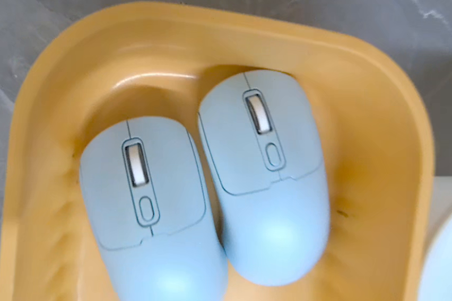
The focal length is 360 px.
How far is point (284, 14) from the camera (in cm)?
19.8
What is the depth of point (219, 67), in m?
0.181
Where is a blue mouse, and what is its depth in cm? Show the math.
Location: (140, 169)
Edges: (97, 242), (211, 212)
Apparent size = √((211 − 97)² + (242 − 212)²) = 118 px
Real size ≈ 5.5 cm
Depth = focal length × real size ÷ apparent size = 360 × 5.5 ÷ 118 = 16.8 cm
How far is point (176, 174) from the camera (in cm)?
16.9
